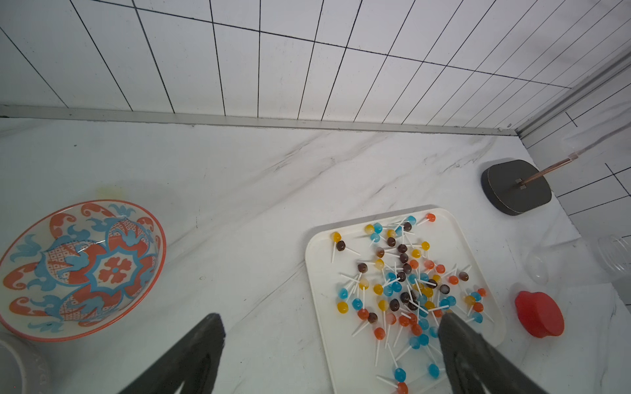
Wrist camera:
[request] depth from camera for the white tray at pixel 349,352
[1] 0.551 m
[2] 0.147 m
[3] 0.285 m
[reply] [3]
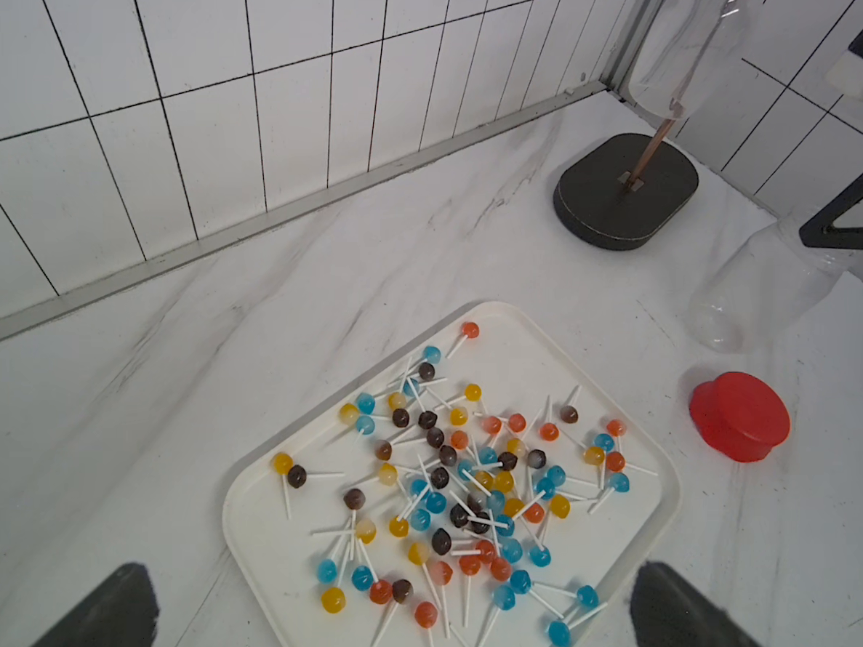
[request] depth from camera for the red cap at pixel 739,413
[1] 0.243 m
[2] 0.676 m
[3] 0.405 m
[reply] [3]
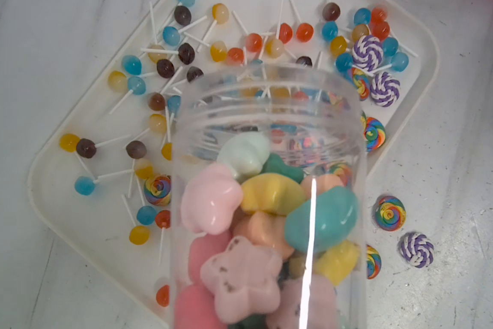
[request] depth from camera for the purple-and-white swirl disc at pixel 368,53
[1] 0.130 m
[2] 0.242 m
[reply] [2]
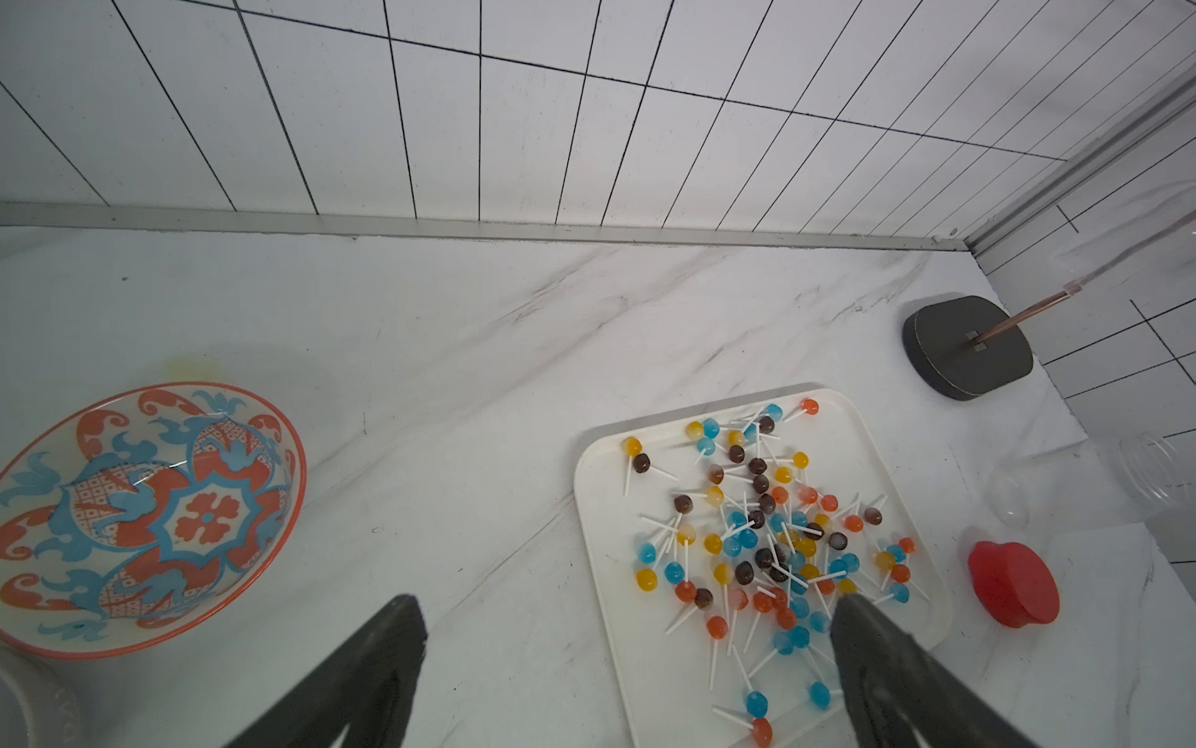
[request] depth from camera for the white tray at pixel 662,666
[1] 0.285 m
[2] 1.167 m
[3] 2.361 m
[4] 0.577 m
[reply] [1]
